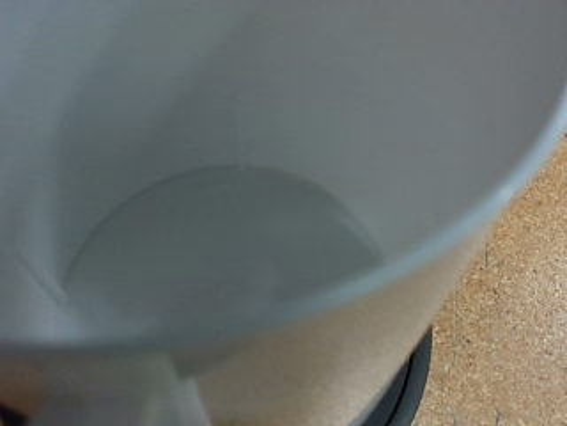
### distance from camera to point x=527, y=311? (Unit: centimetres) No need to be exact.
The depth is 19 centimeters.

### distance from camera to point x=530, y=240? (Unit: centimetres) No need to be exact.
The depth is 20 centimeters.

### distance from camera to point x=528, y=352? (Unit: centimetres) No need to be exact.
The depth is 18 centimeters.

